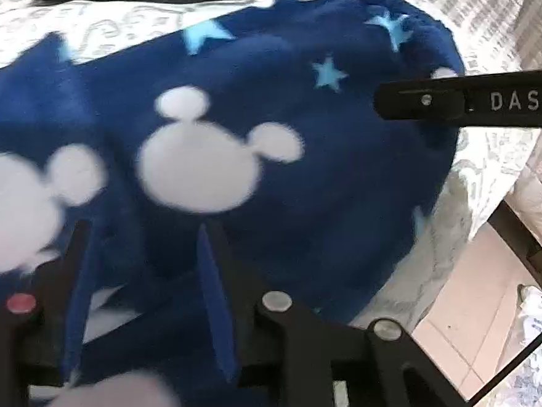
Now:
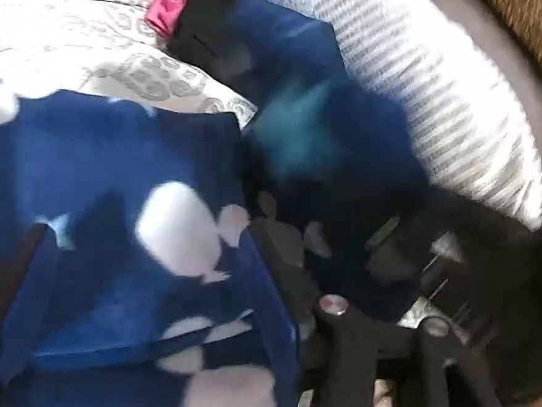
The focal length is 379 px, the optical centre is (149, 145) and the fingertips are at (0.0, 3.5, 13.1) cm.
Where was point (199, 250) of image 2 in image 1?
[14, 232]
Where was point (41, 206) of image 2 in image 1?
out of view
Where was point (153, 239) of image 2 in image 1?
out of view
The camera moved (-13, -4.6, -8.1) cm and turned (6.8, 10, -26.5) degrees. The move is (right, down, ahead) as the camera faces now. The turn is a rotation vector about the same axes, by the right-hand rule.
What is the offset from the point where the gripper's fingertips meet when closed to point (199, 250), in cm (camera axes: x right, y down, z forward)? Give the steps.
Same point in image 1: (14, 232)
Lens distortion: small
Corrected for the turn = (14, 232) rotated by (-6.8, -10, 26.5) degrees = (-109, 195)
Shift in x = -109 - 199 = -308 px
Pixels from centre = -109 - 149 = -258 px
Depth = (focal length * move right - pixels from centre * move ahead) / shift = (379 * (-13) - (-258) * (-8.1)) / (-308) = (-4927 - 2089.8) / (-308) = -7016.8 / (-308) = 22.8 cm
Right of the camera ≈ 3.1 cm
Down from the camera ≈ 6.6 cm
From the fingertips = (right, down, depth) - fingertips = (3.1, 6.6, 22.8) - (0.0, 3.5, 13.1) = (3.1, 3.1, 9.7) cm
If I closed now, would that point be between the fingertips? no
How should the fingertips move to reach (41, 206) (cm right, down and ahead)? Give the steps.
Same point in image 1: out of view, so can't triangulate
Depth ≈ 20.9 cm
Right of the camera ≈ -6.2 cm
Down from the camera ≈ 3.5 cm
From the fingertips = (right, down, depth) - fingertips = (-6.2, 3.5, 20.9) - (0.0, 3.5, 13.1) = (-6.2, 0.0, 7.8) cm
If I closed now, would that point be between the fingertips? no
